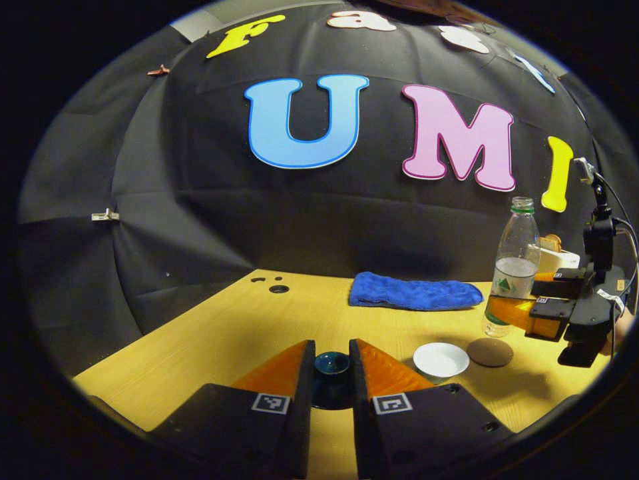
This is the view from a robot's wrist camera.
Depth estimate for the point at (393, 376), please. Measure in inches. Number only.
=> 3.3
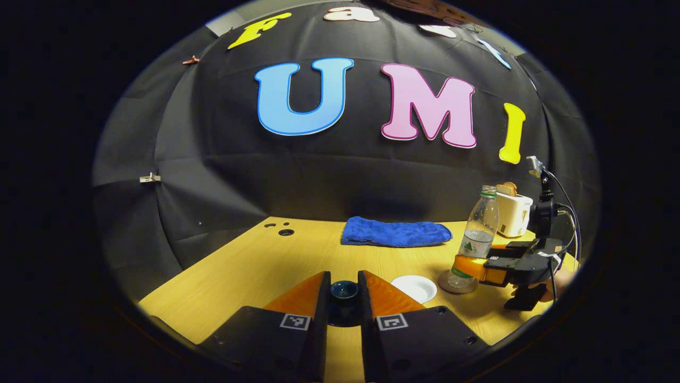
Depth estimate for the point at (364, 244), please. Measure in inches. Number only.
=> 18.9
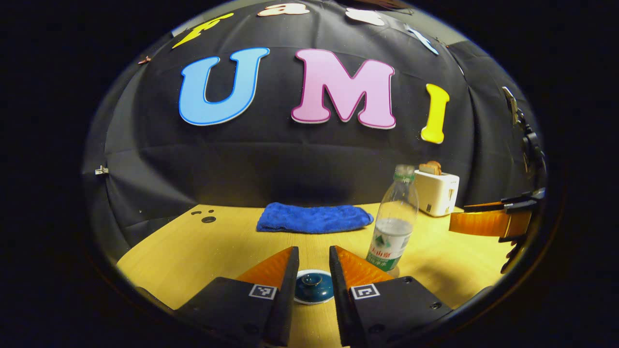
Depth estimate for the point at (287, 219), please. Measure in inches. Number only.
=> 17.4
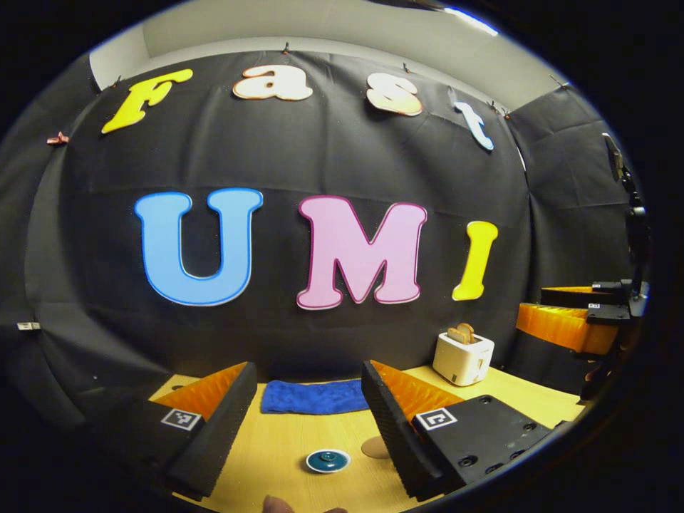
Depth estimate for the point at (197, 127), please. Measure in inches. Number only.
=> 17.4
